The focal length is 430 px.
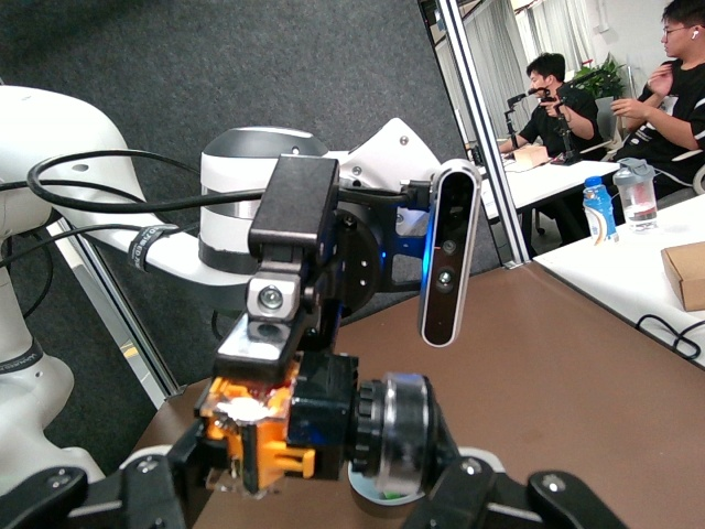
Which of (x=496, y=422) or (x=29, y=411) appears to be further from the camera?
(x=496, y=422)

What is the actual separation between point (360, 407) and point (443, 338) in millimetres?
99

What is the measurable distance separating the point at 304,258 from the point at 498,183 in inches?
47.42

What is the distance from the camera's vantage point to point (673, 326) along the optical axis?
0.788 m

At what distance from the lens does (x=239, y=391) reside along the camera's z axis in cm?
12.4

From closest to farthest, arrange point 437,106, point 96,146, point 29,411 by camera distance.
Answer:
point 96,146 < point 29,411 < point 437,106

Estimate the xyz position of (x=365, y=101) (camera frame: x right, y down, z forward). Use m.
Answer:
(0.029, -0.486, 1.256)

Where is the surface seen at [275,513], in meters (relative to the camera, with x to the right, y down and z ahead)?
(-0.137, 0.424, 0.729)

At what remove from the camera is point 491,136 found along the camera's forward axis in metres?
1.208

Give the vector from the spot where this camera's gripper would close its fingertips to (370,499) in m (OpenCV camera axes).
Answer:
(0.035, 0.303, 0.496)

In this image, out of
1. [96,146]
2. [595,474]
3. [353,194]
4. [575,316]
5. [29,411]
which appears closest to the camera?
[353,194]

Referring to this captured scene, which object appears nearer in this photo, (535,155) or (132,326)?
(132,326)

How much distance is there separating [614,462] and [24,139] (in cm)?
77.3

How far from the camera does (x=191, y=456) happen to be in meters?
0.119

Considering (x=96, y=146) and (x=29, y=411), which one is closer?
(x=96, y=146)

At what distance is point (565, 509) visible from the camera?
0.308 ft

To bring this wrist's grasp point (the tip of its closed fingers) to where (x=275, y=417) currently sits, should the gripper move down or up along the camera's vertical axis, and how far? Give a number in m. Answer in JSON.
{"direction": "up", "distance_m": 0.019}

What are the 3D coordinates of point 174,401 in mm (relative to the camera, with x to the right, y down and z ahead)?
(-558, 417, 1309)

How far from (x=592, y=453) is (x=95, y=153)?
2.342ft

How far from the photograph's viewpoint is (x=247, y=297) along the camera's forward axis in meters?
0.144

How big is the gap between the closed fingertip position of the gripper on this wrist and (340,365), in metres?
0.039

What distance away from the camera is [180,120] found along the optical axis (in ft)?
3.970

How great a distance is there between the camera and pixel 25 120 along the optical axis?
35.8 cm

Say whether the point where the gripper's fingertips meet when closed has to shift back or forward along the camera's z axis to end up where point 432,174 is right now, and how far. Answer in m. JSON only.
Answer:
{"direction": "forward", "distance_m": 0.056}

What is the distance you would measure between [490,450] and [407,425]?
650 millimetres

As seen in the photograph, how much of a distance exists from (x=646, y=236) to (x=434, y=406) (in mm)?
1283

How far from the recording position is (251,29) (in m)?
1.177
